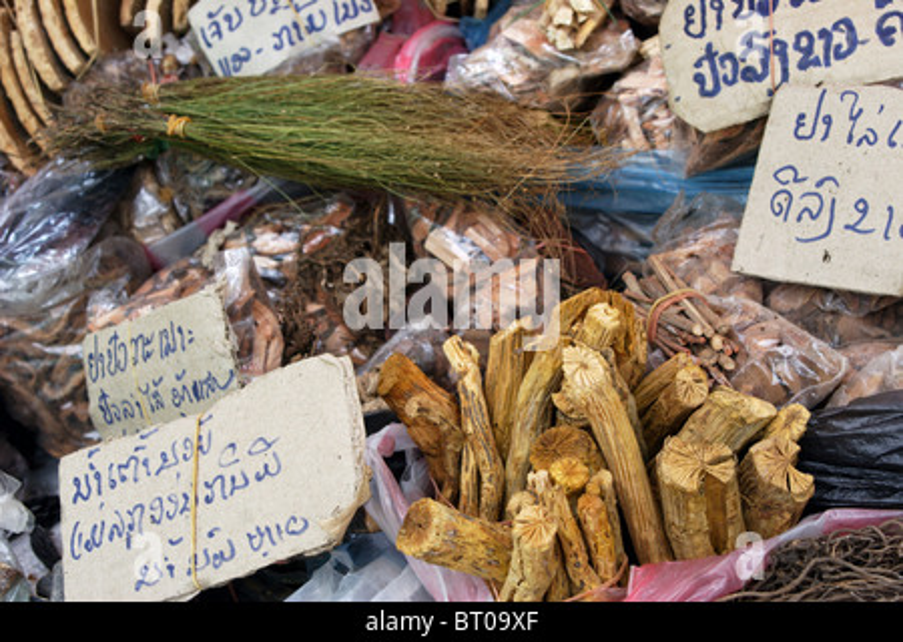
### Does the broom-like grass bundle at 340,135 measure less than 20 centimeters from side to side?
Yes

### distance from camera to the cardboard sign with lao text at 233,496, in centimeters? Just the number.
69.5

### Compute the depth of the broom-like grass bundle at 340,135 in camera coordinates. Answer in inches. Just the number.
36.5

